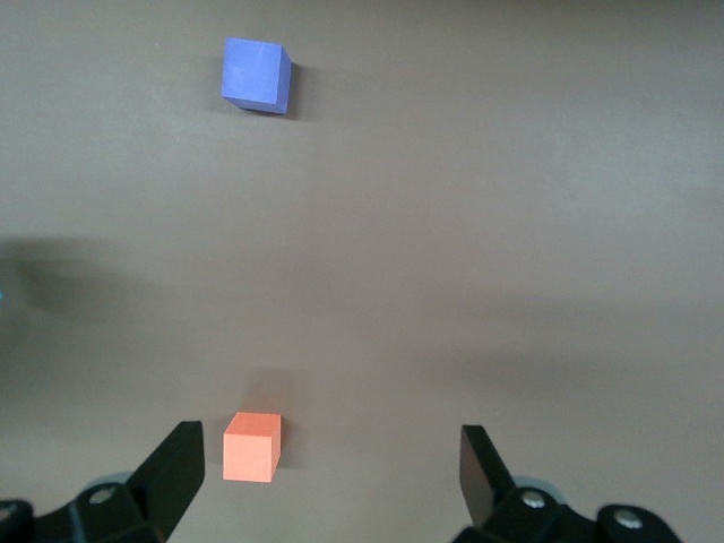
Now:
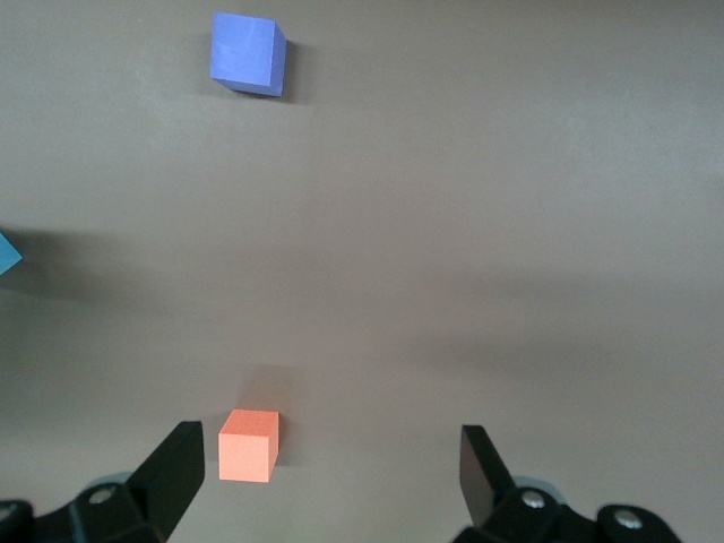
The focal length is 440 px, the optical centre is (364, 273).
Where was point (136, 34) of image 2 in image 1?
[152, 57]
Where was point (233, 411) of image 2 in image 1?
[237, 413]
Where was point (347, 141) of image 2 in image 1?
[348, 155]
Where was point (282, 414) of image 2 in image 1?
[284, 417]
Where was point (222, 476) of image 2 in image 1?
[225, 476]
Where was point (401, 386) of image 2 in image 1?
[399, 388]
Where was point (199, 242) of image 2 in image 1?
[207, 250]
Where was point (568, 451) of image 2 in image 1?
[561, 453]
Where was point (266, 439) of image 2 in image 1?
[269, 440]
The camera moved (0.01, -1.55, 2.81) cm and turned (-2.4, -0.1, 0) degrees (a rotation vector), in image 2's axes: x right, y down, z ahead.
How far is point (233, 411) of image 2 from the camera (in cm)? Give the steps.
In image 1: (237, 413)
Lens distortion: small
Without the rotation = (237, 413) rotated by (2.4, 0.1, 0) degrees = (239, 393)
Shift in y = 393 - 411 = -18 px
Pixels from centre = 393 - 273 = 120 px
Depth = (focal length * move down - pixels from centre * move ahead) / shift = (440 * (-1.55) - 120 * 2.81) / (-18) = (-682 - 337.2) / (-18) = -1019.2 / (-18) = 56.6 cm
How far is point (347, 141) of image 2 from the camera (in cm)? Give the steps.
In image 1: (348, 155)
Lens distortion: small
Without the rotation = (348, 155) rotated by (2.4, 0.1, 0) degrees = (349, 135)
Shift in y = 135 - 141 = -6 px, too small to triangulate
Depth by eye: about 50.1 cm
